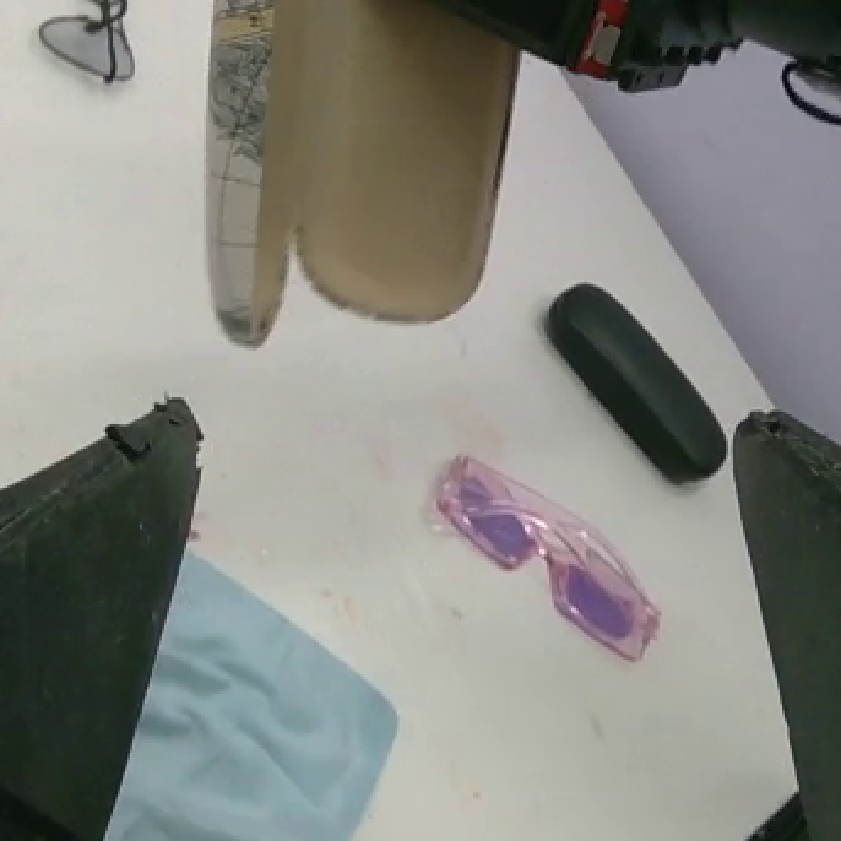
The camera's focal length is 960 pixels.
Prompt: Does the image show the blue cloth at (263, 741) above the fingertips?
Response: no

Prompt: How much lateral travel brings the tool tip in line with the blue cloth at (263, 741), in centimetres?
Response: left: 8.8 centimetres

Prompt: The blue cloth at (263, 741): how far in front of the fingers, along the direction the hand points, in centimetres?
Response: 2.7 centimetres

